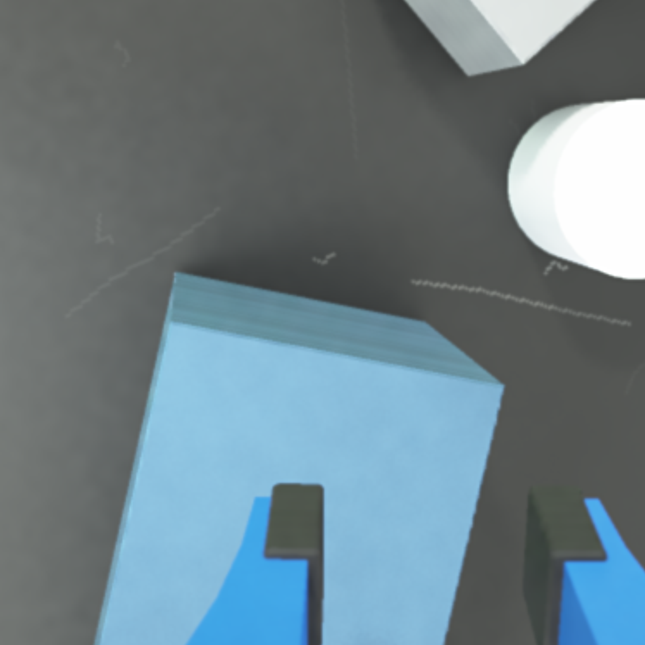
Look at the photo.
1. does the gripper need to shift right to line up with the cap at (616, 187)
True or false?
True
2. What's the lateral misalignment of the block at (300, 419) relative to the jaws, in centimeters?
1.8 to the left
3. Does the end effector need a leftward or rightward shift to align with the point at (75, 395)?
left
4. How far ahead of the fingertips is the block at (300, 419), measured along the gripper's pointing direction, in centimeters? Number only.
4.5
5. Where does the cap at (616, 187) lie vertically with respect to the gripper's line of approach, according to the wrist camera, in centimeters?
2.2 up
